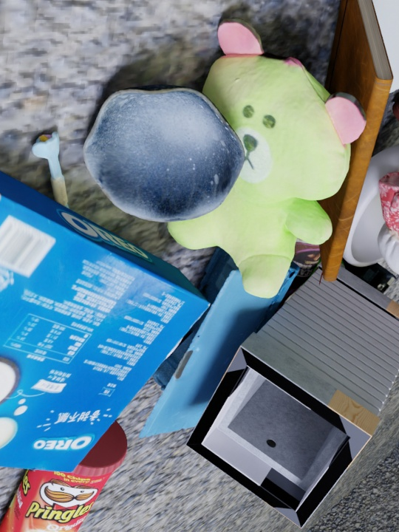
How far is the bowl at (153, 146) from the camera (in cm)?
49.4
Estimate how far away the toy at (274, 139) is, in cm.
56.3
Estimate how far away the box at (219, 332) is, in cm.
71.8
